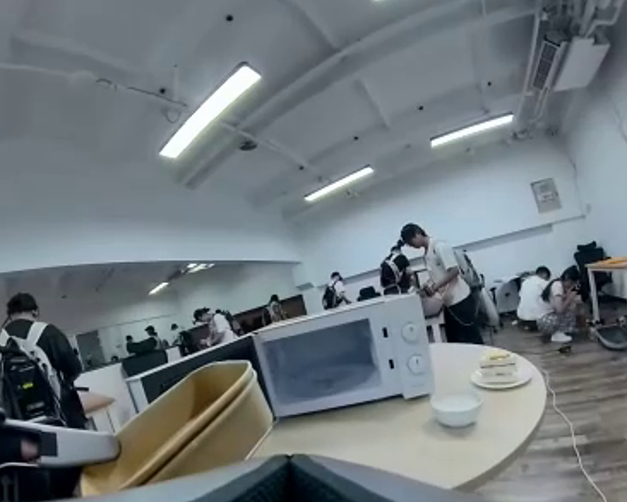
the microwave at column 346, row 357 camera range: 1.9 feet
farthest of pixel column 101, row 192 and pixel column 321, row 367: pixel column 101, row 192
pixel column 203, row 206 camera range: 13.2 feet
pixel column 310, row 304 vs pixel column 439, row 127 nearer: pixel column 439, row 127
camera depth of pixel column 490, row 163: 14.1 feet
